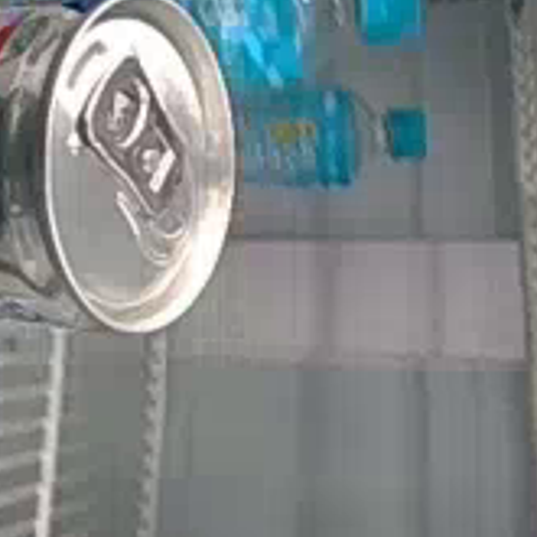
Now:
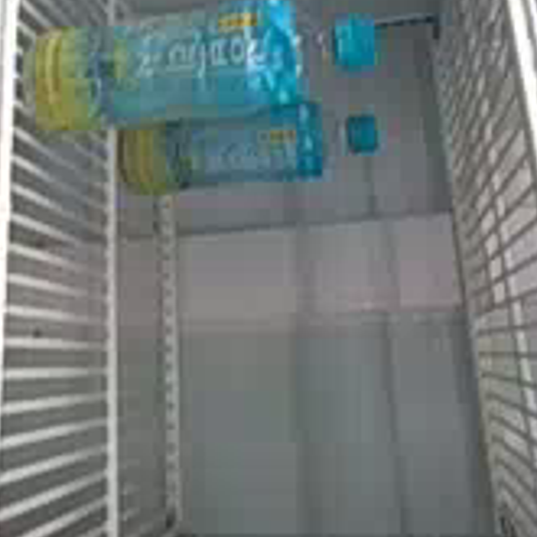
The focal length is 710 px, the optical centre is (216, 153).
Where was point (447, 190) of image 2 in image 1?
[516, 210]
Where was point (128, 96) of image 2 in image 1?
hidden
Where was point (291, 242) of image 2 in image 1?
[310, 259]
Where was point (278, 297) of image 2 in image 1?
[291, 326]
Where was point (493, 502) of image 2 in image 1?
out of view
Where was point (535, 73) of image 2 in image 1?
out of view
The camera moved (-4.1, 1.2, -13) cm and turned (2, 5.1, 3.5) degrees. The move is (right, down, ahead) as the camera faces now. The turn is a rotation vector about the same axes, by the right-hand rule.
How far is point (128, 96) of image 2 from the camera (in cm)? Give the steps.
In image 1: hidden, so can't triangulate
Estimated depth ≈ 41.5 cm
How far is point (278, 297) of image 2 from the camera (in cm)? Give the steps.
In image 1: (291, 326)
Lens distortion: small
Corrected for the turn = (291, 326) rotated by (-2, -5.1, -3.5) degrees = (239, 348)
Disparity in y = 348 − 297 = 51 px
Pixels from centre = 348 − 153 = 195 px
Depth = (focal length × move down − pixels from centre × move ahead) ÷ disparity = (710 × 1.2 − 195 × (-13)) ÷ 51 = (852 − (-2535)) ÷ 51 = 3387 ÷ 51 = 66.4 cm
